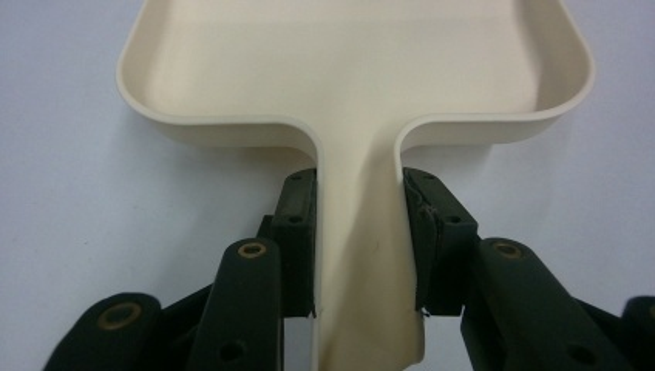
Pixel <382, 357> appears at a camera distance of 8.1 cm.
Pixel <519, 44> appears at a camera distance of 13.7 cm.
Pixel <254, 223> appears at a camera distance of 14.8 cm.
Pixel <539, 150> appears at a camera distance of 15.7 cm.
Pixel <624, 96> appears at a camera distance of 16.4 cm.
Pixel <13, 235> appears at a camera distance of 14.6 cm.
